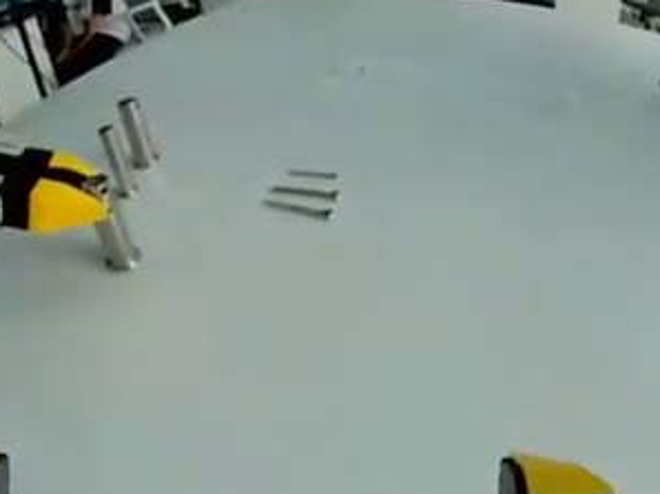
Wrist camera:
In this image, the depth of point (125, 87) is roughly 601 mm.
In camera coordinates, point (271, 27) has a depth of 782 mm.
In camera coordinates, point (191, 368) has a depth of 231 mm.
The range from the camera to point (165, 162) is 407 mm.
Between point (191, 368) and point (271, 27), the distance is 717 mm.
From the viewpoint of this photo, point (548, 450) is 185 mm away.
